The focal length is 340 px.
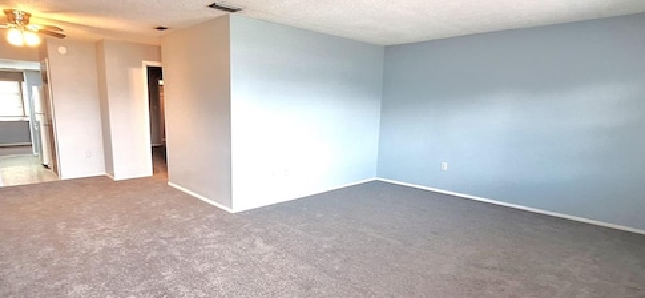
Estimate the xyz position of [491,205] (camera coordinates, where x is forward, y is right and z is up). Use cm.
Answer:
(468, 219, -75)

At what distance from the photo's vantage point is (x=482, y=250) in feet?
10.5

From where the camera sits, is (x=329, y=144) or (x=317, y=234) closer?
(x=317, y=234)

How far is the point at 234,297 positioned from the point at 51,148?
5.46 metres

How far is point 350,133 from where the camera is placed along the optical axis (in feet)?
17.6

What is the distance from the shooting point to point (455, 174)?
514 centimetres

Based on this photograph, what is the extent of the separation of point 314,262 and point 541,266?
1.87m

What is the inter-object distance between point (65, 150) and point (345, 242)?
4.81 m

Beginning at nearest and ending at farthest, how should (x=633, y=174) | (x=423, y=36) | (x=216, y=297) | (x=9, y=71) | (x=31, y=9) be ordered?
(x=216, y=297), (x=31, y=9), (x=633, y=174), (x=423, y=36), (x=9, y=71)

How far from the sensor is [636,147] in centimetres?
382

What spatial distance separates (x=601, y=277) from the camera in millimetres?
2820

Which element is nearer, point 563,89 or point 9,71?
point 563,89

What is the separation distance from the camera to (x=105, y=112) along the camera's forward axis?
17.0 feet

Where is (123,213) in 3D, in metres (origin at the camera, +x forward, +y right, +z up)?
(3.64, -2.31, -0.74)

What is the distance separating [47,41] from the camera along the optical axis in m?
4.68

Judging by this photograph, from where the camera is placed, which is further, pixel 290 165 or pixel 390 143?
pixel 390 143

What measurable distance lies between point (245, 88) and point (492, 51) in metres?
3.22

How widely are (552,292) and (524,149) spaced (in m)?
2.36

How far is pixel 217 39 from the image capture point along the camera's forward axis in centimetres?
372

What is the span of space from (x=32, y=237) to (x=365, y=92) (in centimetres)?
460

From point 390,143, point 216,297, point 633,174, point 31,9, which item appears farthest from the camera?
point 390,143

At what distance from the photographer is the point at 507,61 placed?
4.54m

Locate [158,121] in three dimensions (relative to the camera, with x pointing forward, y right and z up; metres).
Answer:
(9.55, -4.87, 0.81)
